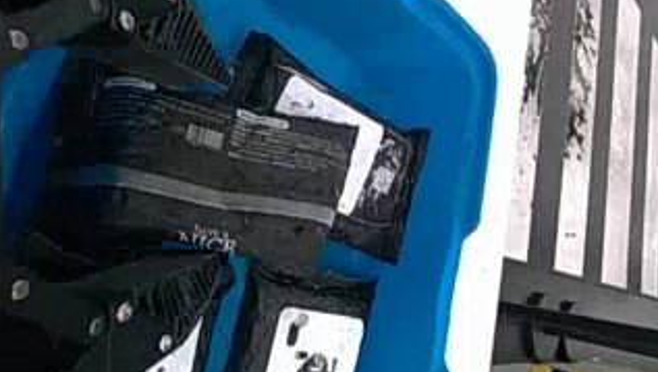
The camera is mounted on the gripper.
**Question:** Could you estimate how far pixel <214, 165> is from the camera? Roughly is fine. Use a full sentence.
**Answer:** From the lens, pixel <214, 165> is about 20 centimetres away.

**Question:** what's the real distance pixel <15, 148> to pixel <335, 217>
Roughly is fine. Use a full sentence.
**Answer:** The 3D distance between pixel <15, 148> and pixel <335, 217> comes to 14 centimetres.

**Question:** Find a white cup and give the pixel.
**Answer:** I can't tell, because I don't see any white cup.

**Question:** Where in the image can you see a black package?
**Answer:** <204, 167>

